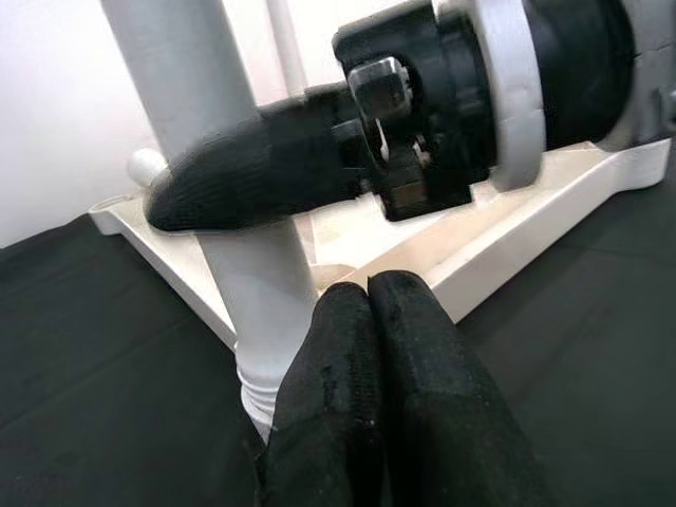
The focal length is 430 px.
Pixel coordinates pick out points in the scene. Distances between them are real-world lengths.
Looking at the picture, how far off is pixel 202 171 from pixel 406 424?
0.083m

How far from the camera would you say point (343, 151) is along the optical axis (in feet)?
0.342

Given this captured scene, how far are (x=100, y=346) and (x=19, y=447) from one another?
0.265 feet

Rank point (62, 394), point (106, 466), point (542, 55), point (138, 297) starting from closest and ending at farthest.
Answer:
point (542, 55)
point (106, 466)
point (62, 394)
point (138, 297)

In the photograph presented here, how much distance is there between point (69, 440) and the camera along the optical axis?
0.240m

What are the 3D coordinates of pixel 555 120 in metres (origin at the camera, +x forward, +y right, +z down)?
(0.102, 0.051, -0.031)

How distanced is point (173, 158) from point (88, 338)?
271 mm

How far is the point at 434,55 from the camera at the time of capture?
0.311 ft

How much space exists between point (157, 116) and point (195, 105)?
0.012 metres

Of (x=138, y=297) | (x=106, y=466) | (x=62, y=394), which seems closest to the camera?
(x=106, y=466)

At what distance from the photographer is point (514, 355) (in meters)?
0.216

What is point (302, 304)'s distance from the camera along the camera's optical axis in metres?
0.148

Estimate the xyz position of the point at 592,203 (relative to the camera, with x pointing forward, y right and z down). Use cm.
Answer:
(30.4, 18.0, -3.5)

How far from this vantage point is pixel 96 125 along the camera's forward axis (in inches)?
24.19

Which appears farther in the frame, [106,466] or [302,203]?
[106,466]

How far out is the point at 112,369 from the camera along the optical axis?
286 mm

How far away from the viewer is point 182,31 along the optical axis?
10.9cm

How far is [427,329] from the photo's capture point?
0.070 m

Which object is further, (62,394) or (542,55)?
(62,394)

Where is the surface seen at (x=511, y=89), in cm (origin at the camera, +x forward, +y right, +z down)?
(9.4, 3.7, -3.6)

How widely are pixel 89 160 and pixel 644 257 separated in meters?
0.678

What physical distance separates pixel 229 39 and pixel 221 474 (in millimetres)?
182

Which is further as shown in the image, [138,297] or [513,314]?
[138,297]
